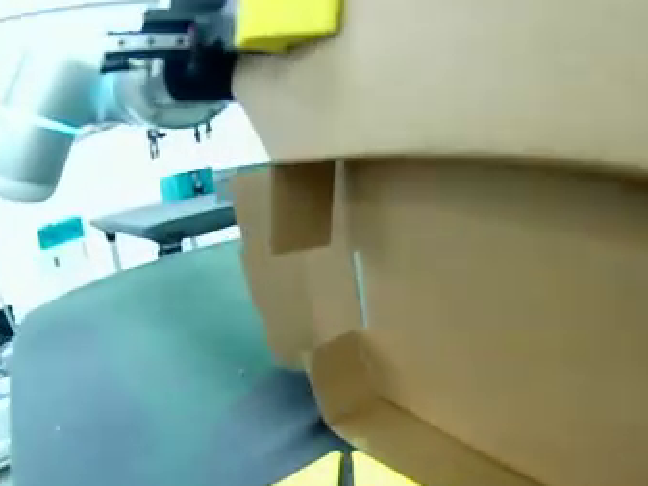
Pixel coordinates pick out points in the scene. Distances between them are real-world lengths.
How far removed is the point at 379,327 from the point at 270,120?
4.64 inches

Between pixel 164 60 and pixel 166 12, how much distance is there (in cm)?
2.7

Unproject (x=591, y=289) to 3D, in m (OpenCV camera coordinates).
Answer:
(0.086, 0.012, 0.108)

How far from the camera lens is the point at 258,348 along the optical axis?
0.31 meters

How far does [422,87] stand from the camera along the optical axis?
0.321 feet

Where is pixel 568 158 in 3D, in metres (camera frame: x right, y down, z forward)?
(0.049, -0.019, 0.069)

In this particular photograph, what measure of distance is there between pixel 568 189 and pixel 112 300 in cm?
52.5

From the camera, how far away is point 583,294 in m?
0.11

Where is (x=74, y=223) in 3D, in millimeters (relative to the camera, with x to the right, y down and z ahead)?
(-1637, -181, 2283)

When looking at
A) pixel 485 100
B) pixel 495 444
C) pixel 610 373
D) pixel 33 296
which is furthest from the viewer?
pixel 33 296

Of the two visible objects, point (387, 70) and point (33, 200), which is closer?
point (387, 70)

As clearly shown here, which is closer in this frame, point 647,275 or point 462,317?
point 647,275

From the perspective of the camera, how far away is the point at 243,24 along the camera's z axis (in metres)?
0.13

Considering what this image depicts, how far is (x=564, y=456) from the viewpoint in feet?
0.41

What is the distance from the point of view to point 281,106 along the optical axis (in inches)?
6.18

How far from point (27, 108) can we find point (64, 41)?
0.239 ft

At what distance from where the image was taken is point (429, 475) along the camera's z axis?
161 millimetres

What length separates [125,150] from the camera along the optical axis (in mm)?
2606

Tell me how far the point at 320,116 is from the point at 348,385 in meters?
0.15

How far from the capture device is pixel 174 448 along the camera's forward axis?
198 millimetres

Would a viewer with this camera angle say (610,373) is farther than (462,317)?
No

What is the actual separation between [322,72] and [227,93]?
0.298ft

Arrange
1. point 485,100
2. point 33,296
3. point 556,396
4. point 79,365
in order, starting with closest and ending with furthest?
1. point 485,100
2. point 556,396
3. point 79,365
4. point 33,296
